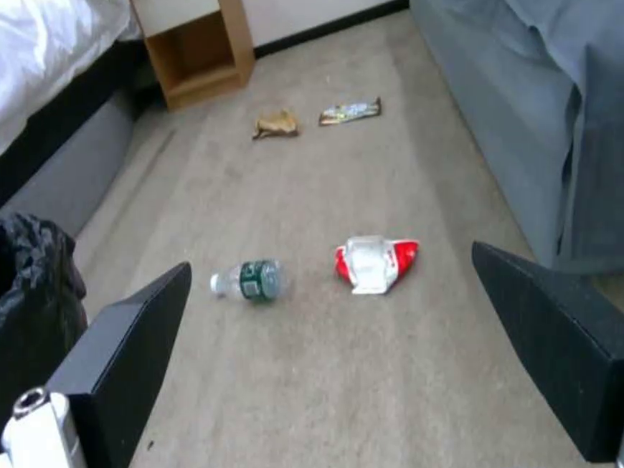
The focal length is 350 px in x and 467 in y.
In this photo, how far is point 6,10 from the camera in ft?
3.233

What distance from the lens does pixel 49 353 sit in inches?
19.13

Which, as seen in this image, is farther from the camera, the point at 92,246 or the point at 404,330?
the point at 92,246

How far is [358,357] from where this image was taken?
590 millimetres

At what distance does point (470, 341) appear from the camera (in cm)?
55.6

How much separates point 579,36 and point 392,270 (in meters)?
0.371

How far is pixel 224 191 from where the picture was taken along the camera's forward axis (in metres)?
1.071

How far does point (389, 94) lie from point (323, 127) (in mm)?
242

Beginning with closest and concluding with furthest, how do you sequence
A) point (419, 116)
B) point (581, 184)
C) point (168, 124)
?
point (581, 184)
point (419, 116)
point (168, 124)

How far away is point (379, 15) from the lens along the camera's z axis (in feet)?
5.886

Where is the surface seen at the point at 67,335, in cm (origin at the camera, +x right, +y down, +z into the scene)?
(-35.4, 11.1, 50.4)

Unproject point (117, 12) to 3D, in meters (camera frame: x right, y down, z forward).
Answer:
(-0.785, -0.674, 1.390)

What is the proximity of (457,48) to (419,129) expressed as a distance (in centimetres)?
23.2

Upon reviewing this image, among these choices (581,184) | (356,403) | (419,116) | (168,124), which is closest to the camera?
(581,184)

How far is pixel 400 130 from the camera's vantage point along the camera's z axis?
102.3cm

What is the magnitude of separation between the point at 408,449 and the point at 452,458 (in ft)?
0.182

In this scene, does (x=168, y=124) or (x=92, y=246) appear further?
(x=168, y=124)

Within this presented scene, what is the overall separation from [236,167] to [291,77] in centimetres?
56.6

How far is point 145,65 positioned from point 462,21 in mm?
1815

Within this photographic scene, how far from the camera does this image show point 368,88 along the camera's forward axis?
4.185ft

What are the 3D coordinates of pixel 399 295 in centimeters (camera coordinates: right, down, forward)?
(15.9, 8.4, 64.9)

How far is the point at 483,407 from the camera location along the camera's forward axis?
490 mm

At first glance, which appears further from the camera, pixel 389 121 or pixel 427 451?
pixel 389 121
